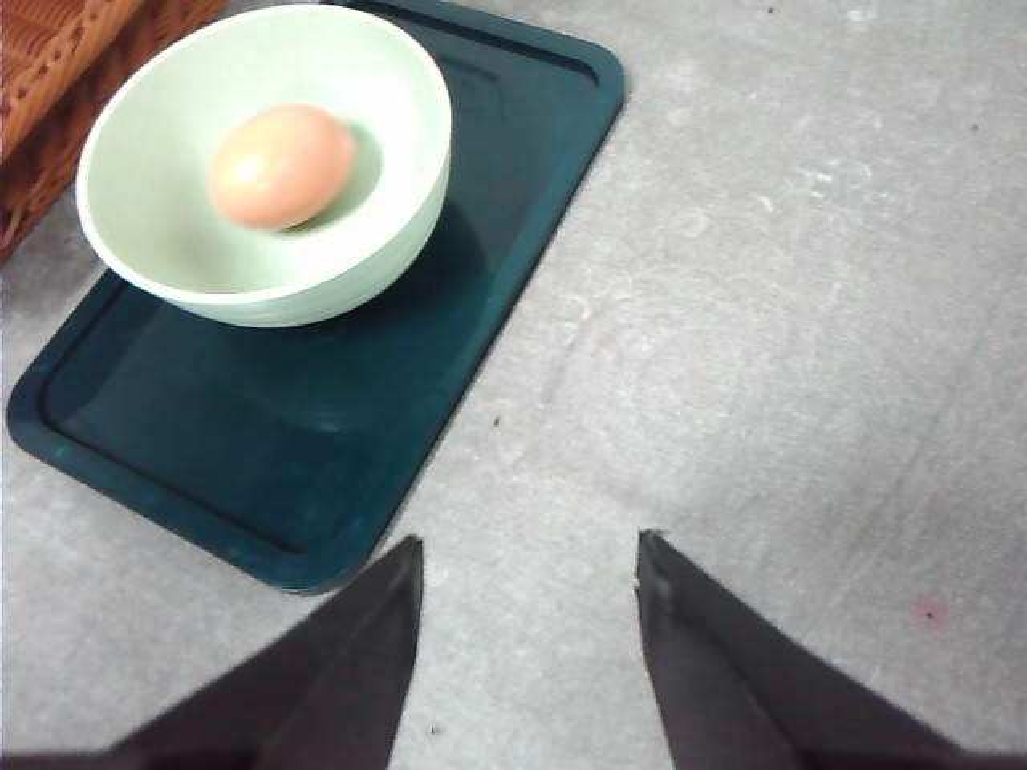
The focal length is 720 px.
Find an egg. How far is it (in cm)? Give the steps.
Pixel: (283, 164)
Edges: (229, 219), (331, 116)
Apparent size = √((331 - 229)² + (219 - 116)²) = 145 px
True size ≈ 5.7 cm
Depth = focal length · true size / apparent size = 720 · 5.7 / 145 = 28.3 cm
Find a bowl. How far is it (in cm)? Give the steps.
Pixel: (347, 63)
Edges: (79, 166), (448, 166)
Apparent size = 448 - 79 = 369 px
True size ≈ 13.4 cm
Depth = focal length · true size / apparent size = 720 · 13.4 / 369 = 26.1 cm
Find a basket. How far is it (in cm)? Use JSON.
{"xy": [69, 48], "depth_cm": 28.3}
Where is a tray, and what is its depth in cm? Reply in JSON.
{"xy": [273, 445], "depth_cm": 27.4}
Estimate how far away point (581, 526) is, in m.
0.256
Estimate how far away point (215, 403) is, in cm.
28.3
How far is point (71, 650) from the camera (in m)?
0.253
